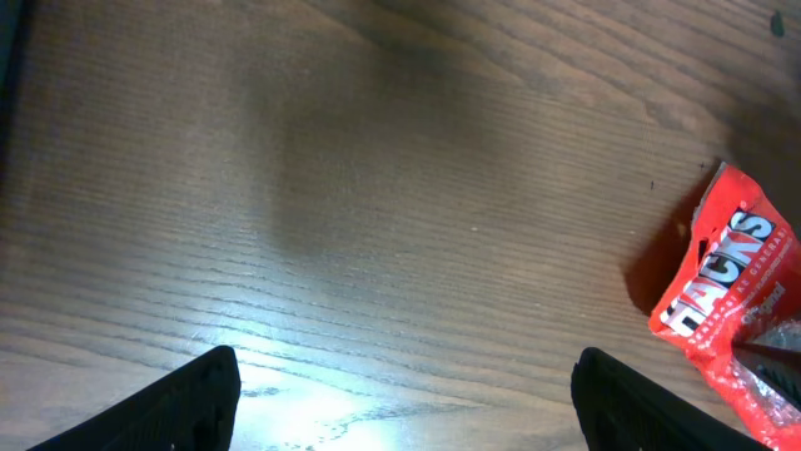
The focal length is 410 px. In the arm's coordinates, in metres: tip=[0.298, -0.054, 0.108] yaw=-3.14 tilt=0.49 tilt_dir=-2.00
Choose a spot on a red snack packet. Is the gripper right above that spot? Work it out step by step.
Red snack packet: pixel (730, 301)
Spot straight below the gripper: (350, 287)
Error right in the image ~ 0.205 m
Error up in the image ~ -0.006 m
Image right, in the arm's axes = (cos(yaw), sin(yaw)) = (cos(-3.14), sin(-3.14)) = (-1.000, -0.002)
Image up, in the arm's axes = (-sin(yaw), cos(yaw)) = (0.002, -1.000)
Move = error right * image right + error up * image up = 0.205 * (-1.000, -0.002) + (-0.006) * (0.002, -1.000) = (-0.205, 0.006) m
Target = tip + move = (0.298, -0.054) + (-0.205, 0.006) = (0.093, -0.048) m
Length of the move = sqrt((-0.205)**2 + 0.006**2) = 0.205 m
Lined up (within 0.02 m)? 0.205 >= 0.02, so no
